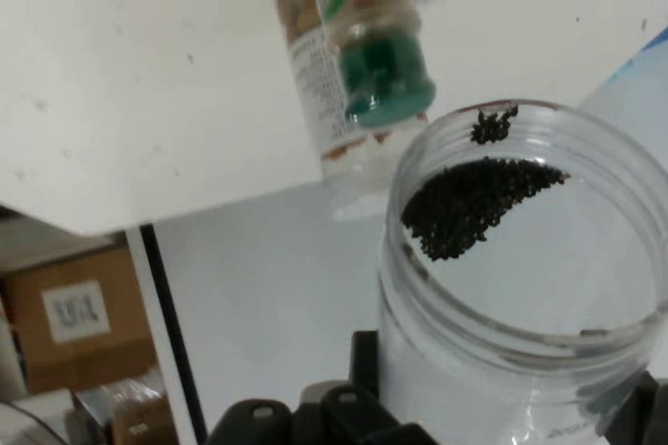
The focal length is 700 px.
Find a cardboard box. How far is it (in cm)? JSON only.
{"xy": [70, 314], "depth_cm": 127.2}
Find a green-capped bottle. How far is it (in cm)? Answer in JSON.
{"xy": [372, 81], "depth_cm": 25.8}
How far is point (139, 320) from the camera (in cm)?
127.5
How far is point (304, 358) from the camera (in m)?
1.020
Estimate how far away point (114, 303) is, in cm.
127.1
